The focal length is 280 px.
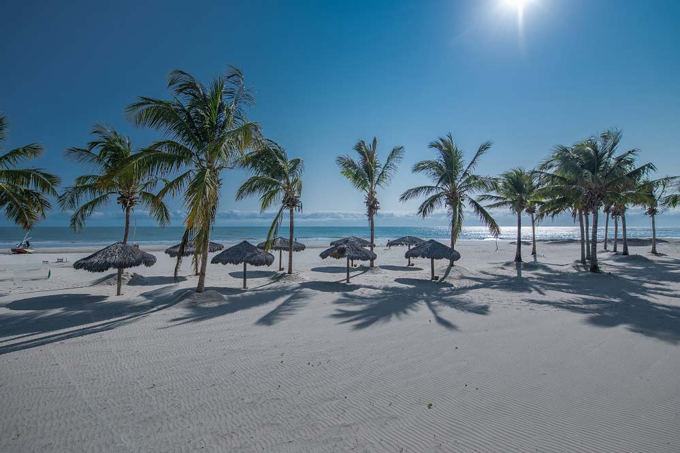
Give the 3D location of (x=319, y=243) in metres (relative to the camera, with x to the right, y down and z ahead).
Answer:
(-3.41, 2.78, 47.47)

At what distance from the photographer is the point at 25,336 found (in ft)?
18.6

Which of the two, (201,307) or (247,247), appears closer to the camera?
(201,307)

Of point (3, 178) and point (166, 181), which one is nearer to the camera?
point (3, 178)

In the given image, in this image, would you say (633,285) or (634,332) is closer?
(634,332)

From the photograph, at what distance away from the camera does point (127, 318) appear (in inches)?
275

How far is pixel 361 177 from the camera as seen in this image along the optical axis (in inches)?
631

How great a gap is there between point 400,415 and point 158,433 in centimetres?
264

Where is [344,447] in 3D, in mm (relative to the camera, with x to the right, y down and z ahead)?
(47, 2198, 2832)

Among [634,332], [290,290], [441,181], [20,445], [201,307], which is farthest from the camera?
[441,181]

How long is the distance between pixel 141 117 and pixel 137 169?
1613mm

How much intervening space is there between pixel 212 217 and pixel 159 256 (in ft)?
64.1

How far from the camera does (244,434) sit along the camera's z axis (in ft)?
9.78

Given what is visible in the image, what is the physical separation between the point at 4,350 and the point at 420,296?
31.8 feet

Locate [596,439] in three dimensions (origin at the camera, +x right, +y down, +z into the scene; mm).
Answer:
(2668, 2212, 2959)

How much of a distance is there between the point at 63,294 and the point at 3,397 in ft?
24.1

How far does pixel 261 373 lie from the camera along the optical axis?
4.31 metres

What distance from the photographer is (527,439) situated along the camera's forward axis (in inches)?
116

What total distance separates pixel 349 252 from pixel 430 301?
13.2 feet

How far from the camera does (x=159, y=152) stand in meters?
7.51

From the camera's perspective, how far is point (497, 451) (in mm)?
2799

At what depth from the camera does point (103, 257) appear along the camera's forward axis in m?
9.07

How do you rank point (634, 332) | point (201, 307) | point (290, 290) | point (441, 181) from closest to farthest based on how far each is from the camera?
point (634, 332) < point (201, 307) < point (290, 290) < point (441, 181)
